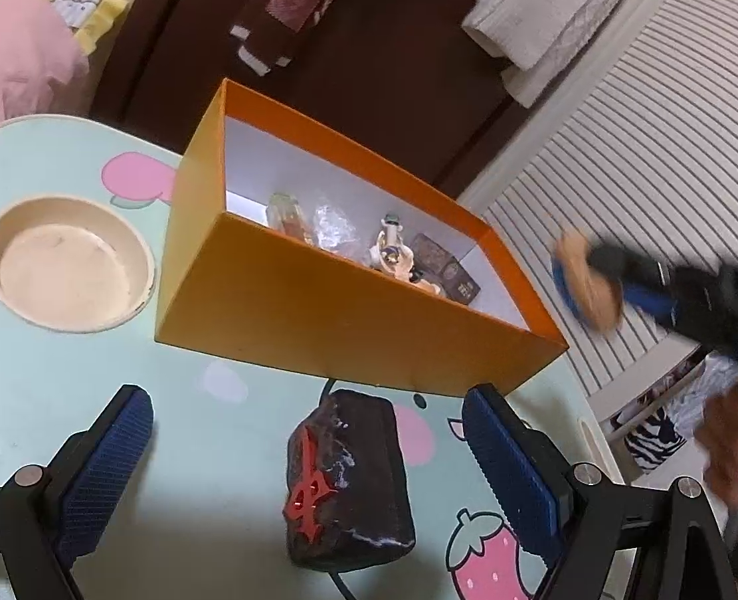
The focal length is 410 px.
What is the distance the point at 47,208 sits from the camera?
0.14 meters

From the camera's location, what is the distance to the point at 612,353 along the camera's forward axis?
23.52 inches

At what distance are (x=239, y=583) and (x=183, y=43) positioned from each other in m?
0.73

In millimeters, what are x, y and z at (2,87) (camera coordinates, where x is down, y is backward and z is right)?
(-212, -243, -358)

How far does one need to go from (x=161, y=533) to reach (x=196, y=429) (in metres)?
0.04

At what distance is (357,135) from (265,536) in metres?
0.76

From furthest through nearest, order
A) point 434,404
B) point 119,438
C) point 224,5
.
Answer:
1. point 224,5
2. point 434,404
3. point 119,438

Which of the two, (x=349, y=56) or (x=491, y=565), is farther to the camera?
(x=349, y=56)

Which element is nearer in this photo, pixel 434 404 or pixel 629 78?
pixel 434 404

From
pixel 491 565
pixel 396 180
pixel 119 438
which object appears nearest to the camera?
pixel 119 438

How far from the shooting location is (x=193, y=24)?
0.52m

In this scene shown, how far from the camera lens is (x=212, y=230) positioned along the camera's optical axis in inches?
4.35

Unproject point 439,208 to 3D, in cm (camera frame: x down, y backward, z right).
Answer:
(-6.5, -29.0, 5.2)

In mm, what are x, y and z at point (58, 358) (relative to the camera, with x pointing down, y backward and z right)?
(22, -106, -102)

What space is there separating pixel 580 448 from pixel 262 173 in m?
0.35

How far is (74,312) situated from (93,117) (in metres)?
0.67

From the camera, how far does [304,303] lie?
14.3 cm

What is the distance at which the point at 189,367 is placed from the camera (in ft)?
0.47

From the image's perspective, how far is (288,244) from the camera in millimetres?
121

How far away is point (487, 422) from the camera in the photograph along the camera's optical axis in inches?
3.91

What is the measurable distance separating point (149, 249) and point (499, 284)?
24.4cm

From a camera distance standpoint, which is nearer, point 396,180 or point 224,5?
point 396,180

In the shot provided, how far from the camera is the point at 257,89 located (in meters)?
0.64
